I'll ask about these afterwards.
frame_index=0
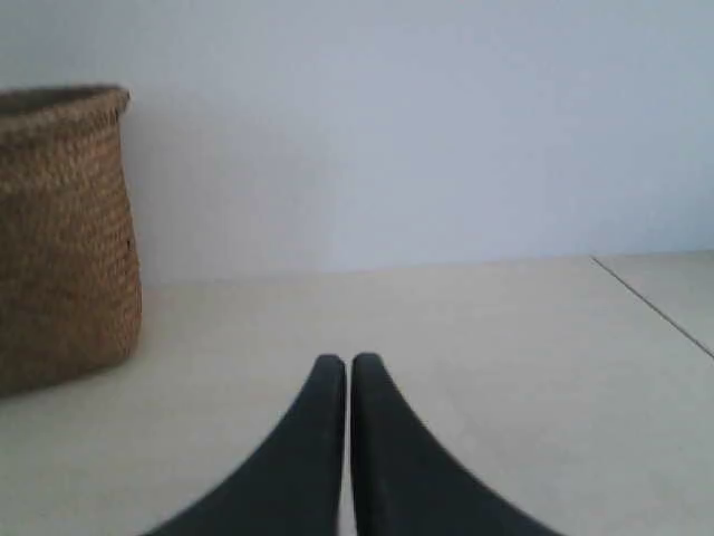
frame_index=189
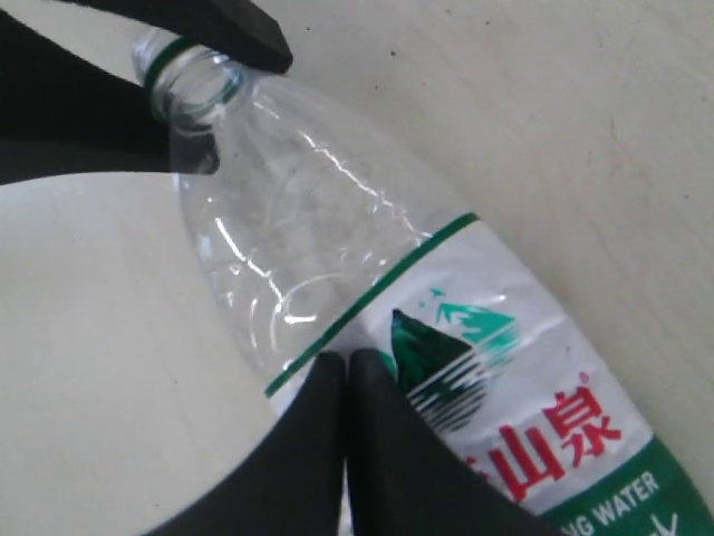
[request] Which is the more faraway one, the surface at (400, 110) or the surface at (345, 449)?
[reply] The surface at (400, 110)
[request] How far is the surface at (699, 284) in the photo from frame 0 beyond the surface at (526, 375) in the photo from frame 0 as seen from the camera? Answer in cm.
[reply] About 14.2 cm
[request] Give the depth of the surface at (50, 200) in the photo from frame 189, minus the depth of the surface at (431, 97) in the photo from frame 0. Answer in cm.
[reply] -38.9 cm
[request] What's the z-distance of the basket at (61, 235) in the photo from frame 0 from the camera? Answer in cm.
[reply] About 45.2 cm
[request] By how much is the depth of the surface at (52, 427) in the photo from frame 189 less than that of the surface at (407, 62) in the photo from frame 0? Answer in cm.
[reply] 36.5 cm
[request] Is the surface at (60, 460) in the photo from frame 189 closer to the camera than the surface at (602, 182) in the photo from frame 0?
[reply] Yes
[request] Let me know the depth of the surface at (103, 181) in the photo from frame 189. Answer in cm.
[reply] About 20.2 cm
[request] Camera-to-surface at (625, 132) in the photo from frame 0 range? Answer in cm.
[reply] About 64.1 cm
